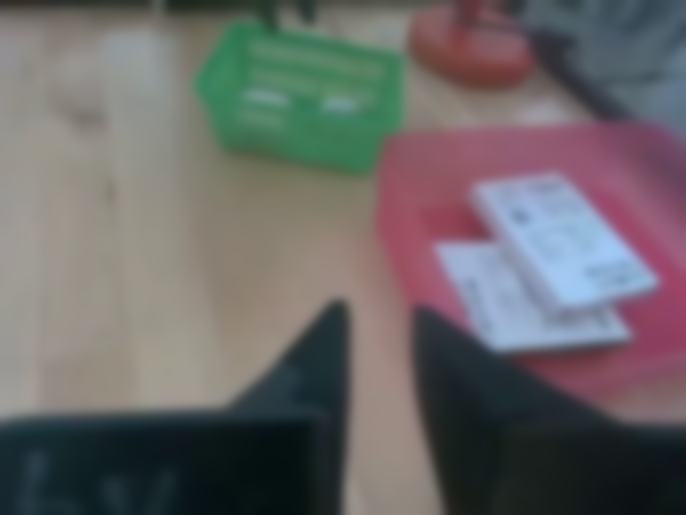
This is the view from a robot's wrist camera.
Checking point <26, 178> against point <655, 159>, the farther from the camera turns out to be point <655, 159>.
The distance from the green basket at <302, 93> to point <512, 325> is 275 mm.
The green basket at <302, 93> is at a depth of 423 mm.
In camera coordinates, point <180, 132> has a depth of 380 mm.
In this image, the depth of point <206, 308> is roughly 282 mm.
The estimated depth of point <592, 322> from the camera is 295 mm.
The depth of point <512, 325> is 285 mm.
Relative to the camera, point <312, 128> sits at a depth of 341 mm.
